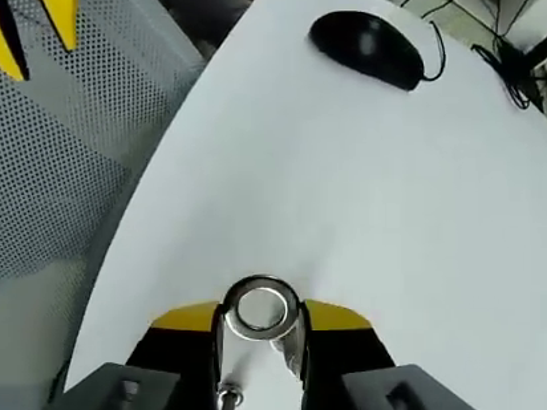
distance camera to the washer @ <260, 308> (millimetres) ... 199
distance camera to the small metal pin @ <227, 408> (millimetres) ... 168
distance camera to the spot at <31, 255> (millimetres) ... 160
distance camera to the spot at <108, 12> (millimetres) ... 132
